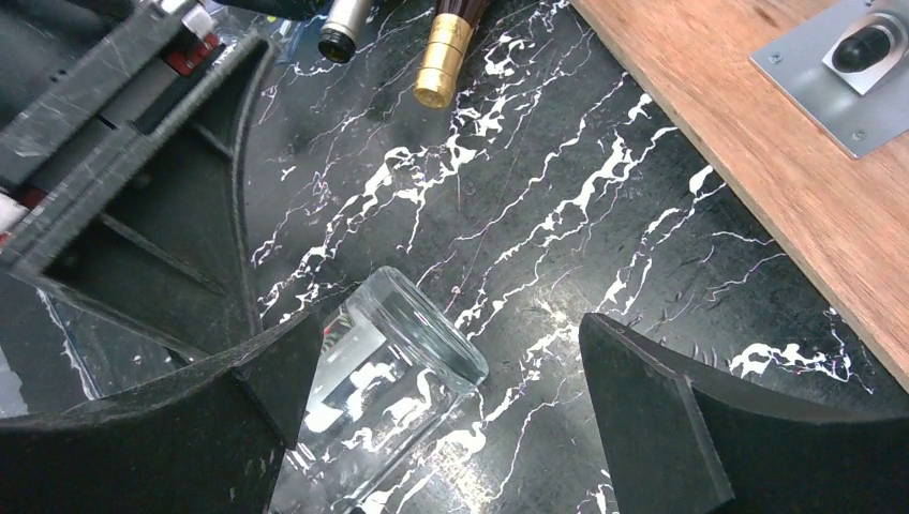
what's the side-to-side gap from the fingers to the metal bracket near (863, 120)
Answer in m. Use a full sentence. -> The arm's lateral step to align the jaws with the metal bracket near (863, 120) is 0.268 m right.
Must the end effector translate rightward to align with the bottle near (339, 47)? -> No
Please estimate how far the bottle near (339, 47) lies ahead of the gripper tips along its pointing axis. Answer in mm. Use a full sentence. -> The remaining forward travel before the fingers are even with the bottle near (339, 47) is 276 mm.
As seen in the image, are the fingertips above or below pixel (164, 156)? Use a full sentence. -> The fingertips appear below pixel (164, 156) in the image.
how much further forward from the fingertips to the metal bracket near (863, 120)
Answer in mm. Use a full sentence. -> Ignoring sideways offset, the metal bracket near (863, 120) is ahead of the fingertips along the tool axis by 176 mm.
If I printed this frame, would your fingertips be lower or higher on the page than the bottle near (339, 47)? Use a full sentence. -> The fingertips are lower in the frame.
